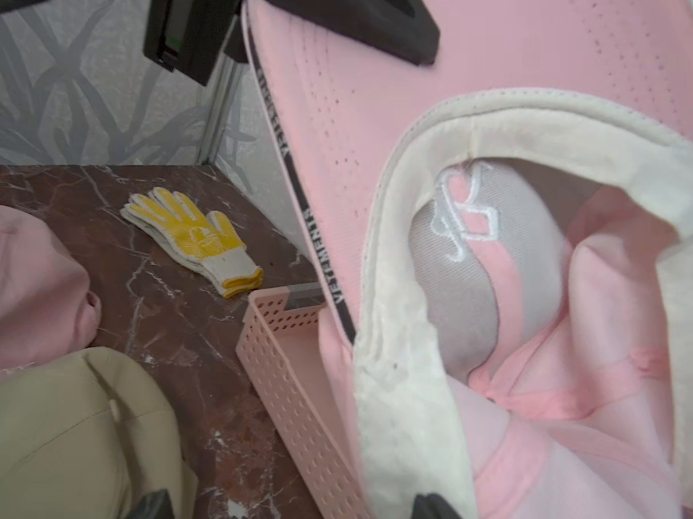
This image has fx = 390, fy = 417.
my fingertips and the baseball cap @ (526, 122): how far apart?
0.166 meters

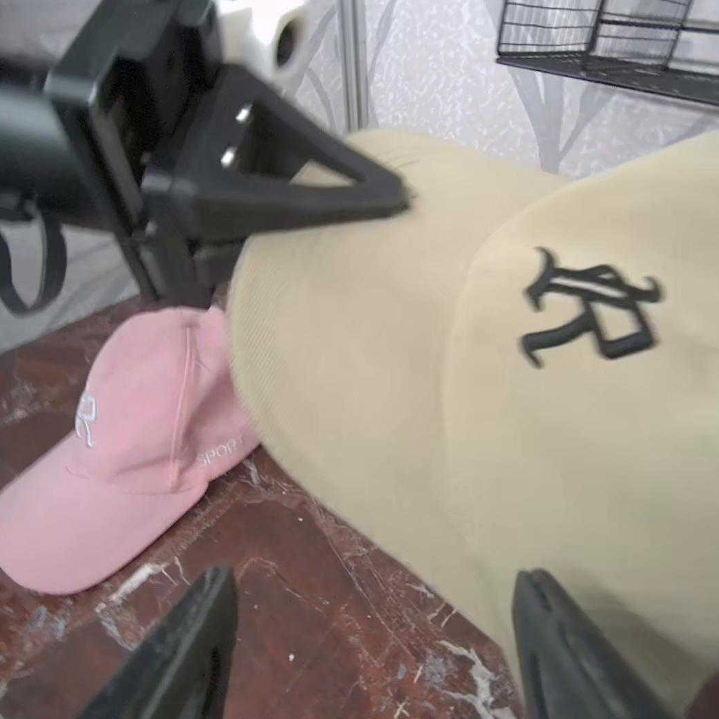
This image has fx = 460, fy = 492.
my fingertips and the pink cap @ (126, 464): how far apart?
0.356 meters

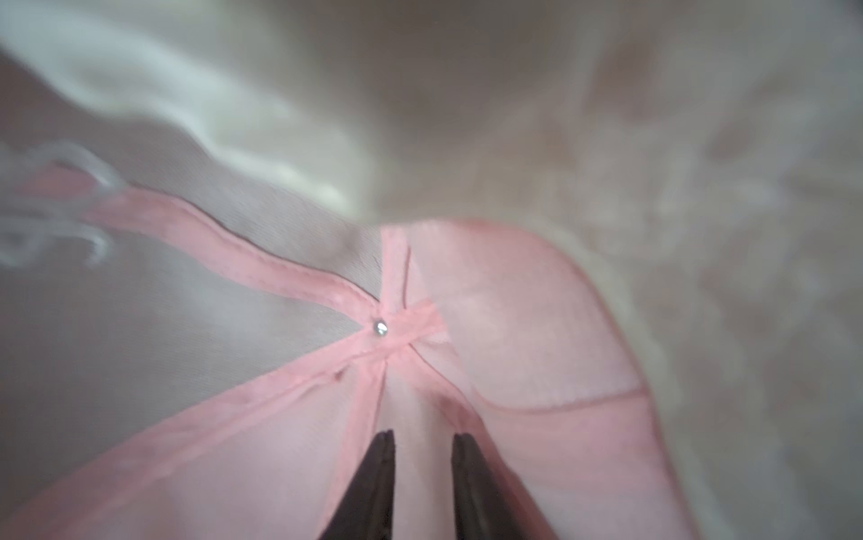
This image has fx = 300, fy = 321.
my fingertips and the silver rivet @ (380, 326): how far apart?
0.049 meters

